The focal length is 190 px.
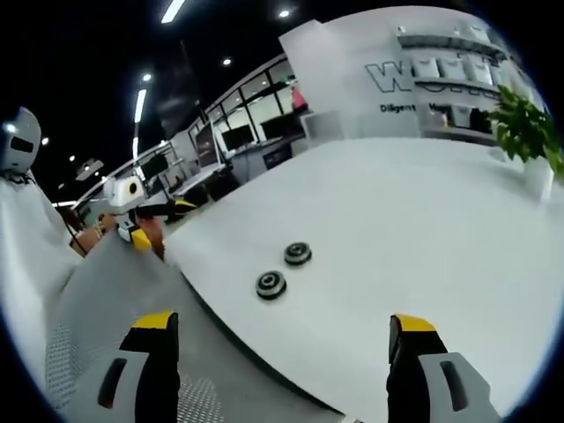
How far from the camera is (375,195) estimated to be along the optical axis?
39.0cm

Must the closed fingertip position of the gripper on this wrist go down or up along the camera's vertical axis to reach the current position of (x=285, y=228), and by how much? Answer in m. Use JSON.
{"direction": "up", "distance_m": 0.054}

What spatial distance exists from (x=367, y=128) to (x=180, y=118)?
47.73 inches

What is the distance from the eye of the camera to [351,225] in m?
0.326

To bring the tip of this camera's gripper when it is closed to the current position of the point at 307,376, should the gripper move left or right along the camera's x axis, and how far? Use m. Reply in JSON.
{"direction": "right", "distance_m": 0.019}

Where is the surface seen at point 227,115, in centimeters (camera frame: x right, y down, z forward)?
(-145.0, -280.5, 404.3)

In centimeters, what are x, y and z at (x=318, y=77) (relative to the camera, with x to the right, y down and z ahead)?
(46.7, -199.5, 191.5)

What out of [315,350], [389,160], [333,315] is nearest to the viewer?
[315,350]

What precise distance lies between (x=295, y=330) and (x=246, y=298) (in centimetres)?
9.6

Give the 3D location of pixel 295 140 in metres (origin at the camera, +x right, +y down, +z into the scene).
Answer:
(0.153, -1.125, 2.302)

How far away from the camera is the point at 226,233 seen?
45.4 centimetres

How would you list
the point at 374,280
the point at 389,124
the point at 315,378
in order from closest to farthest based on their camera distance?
the point at 315,378
the point at 374,280
the point at 389,124

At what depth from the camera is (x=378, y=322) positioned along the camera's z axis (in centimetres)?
16.3

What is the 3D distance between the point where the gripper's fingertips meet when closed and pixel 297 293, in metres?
0.116

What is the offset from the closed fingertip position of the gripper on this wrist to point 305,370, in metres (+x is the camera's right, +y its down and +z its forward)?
(0.017, 0.085, 0.019)

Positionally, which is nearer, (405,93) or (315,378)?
(315,378)

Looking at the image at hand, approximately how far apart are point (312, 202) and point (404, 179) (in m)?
0.265

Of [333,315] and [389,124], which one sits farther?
[389,124]

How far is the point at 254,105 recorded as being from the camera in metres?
3.472

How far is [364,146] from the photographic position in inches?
32.28

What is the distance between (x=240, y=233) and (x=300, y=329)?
0.287 m

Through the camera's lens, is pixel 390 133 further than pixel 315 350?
Yes

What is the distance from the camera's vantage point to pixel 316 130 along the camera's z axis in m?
1.772

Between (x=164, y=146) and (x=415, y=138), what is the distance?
569.0cm

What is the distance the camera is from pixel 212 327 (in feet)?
0.743

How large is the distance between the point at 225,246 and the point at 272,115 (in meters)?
3.832

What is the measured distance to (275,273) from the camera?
0.252m
